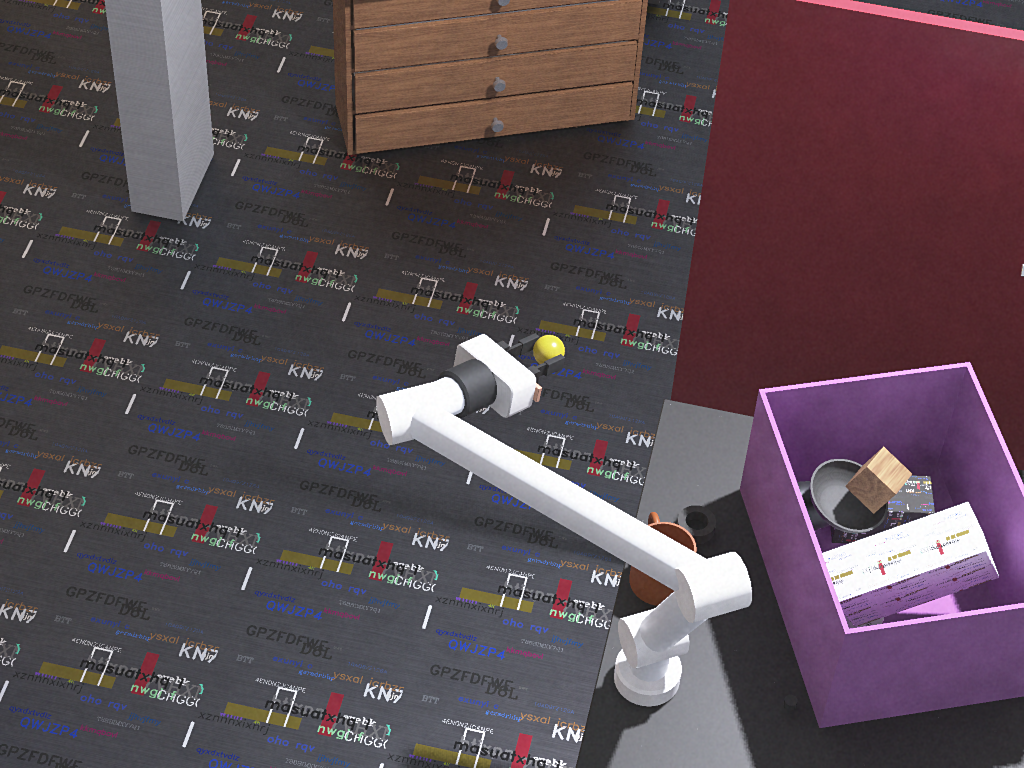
| the cube seen at (878,480) camera distance (centimeters) | 291 |
| the point at (726,63) camera distance (centimeters) | 318 |
| the ball seen at (547,348) range from camera (centimeters) | 299 |
| the point at (983,614) depth (from camera) (centimeters) | 278 |
| real distance the cube seen at (878,480) to the point at (923,422) (centimeters) | 24 |
